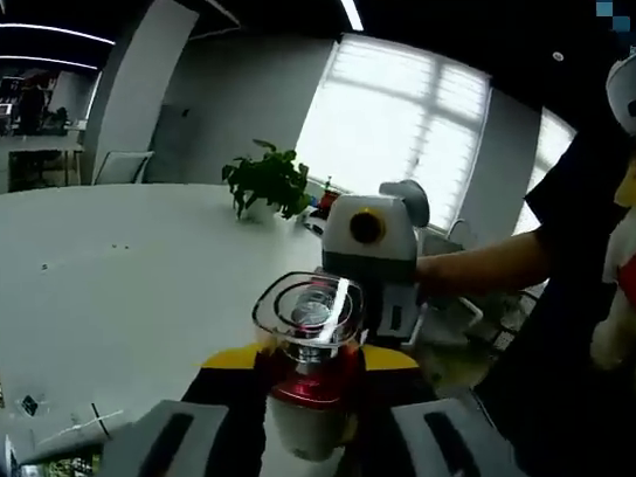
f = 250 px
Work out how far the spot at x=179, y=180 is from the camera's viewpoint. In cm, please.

297.2 cm.

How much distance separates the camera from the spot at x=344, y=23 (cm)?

204.7 cm.

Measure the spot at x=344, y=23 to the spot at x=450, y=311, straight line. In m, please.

3.154 m.

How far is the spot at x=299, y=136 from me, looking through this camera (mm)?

2457 mm.

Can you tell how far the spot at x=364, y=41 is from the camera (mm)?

2090 mm.

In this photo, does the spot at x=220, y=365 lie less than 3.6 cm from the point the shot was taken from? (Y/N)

N.

